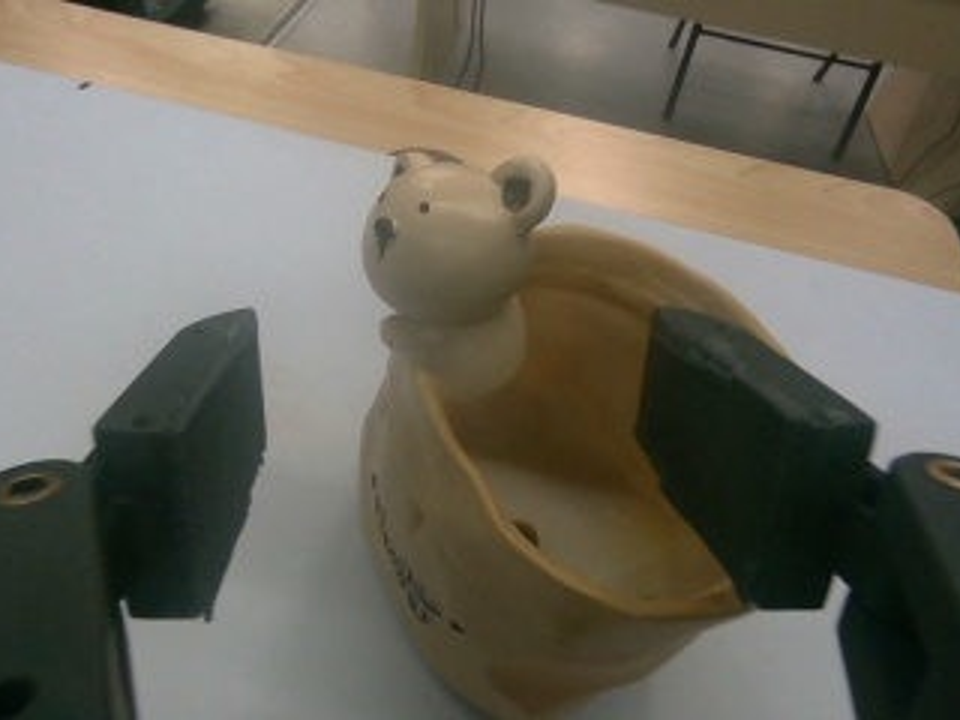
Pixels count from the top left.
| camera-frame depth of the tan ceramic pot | 88 millimeters |
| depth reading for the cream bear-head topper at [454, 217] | 92 millimeters |
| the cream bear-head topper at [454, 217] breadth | 24 millimeters |
